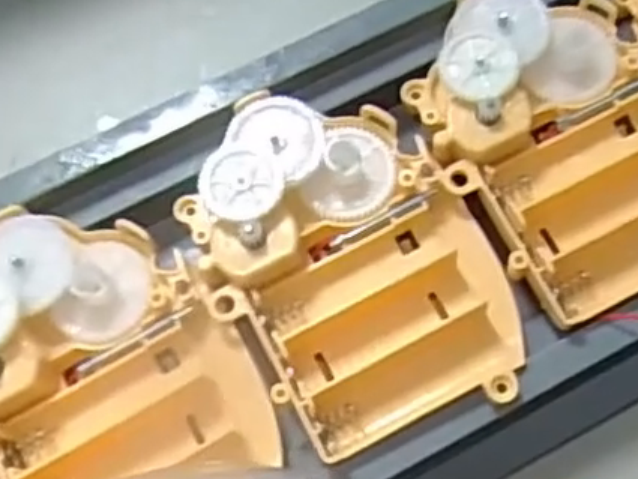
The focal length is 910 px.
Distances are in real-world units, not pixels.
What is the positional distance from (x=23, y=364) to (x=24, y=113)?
0.113m

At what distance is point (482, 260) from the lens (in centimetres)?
25.3

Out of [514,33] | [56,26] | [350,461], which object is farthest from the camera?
[56,26]

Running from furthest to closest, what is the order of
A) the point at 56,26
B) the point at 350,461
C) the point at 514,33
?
the point at 56,26 → the point at 514,33 → the point at 350,461

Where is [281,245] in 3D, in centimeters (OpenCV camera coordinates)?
(-1.0, 0.2, 24.3)

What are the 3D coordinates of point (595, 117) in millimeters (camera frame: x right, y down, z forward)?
(79, -35, 259)

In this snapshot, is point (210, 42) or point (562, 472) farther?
point (210, 42)

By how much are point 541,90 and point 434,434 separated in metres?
0.104

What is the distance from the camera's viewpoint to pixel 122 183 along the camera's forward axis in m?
0.263

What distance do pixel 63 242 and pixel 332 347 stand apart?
0.253 ft

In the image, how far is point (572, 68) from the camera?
0.262 metres

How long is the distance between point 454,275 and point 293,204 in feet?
0.161

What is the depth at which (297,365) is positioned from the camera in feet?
0.805

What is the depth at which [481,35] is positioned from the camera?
0.843 feet

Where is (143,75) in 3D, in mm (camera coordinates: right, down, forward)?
(-62, -58, 324)

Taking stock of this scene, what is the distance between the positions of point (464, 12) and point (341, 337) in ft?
0.329

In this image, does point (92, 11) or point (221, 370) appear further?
point (92, 11)

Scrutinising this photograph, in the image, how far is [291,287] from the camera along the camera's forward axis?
9.85 inches

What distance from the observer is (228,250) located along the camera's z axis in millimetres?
242

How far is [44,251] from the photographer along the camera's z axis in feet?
0.795

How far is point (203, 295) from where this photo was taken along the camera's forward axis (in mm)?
245

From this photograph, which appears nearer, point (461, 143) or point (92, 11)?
point (461, 143)

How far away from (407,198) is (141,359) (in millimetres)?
85
